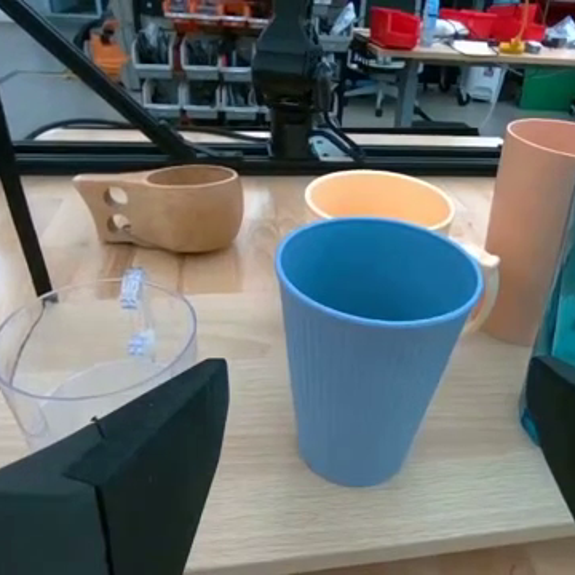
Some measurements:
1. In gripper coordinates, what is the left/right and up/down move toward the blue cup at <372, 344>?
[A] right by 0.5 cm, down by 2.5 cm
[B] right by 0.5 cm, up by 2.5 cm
[A]
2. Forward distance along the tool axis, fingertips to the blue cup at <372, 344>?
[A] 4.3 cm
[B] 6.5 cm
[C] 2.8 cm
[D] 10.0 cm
[B]
